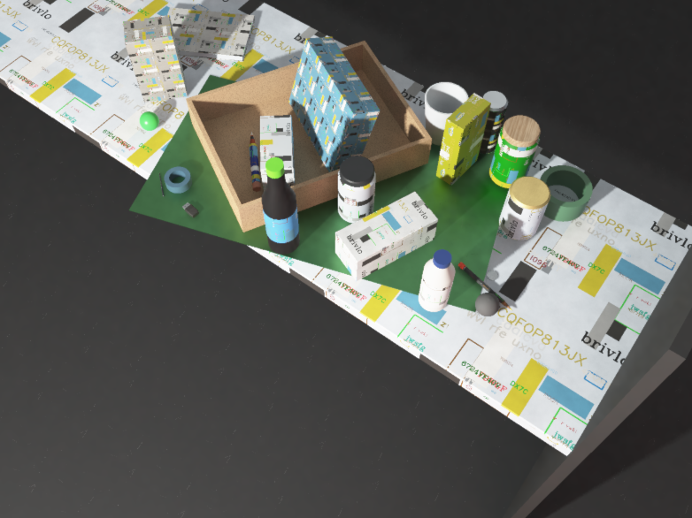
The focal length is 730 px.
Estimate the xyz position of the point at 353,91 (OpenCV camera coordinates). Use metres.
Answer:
(0.014, -0.312, 1.360)

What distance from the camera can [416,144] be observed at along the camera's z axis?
1.414 metres

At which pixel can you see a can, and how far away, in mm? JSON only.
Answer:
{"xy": [524, 208], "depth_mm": 1301}

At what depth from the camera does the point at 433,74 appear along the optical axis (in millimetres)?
2685

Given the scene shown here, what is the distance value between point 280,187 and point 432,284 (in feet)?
0.987

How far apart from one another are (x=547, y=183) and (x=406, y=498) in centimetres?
93.0

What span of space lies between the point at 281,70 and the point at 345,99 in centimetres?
24.0

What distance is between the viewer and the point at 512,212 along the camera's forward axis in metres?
1.330

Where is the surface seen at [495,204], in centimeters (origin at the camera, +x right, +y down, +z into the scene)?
(29.2, -10.7, 143.3)

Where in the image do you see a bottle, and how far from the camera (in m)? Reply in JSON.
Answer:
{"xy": [280, 209], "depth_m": 1.250}

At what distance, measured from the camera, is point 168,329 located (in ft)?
7.042

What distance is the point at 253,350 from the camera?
211.3 centimetres

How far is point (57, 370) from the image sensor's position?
6.816ft

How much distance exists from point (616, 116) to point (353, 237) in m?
1.654

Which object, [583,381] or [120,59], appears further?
[120,59]

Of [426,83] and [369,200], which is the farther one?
[426,83]

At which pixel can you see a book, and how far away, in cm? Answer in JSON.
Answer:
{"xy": [211, 34], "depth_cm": 165.7}

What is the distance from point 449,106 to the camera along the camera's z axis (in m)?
1.496

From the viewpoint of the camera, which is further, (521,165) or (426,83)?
(426,83)

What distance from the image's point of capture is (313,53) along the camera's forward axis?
1.406 m
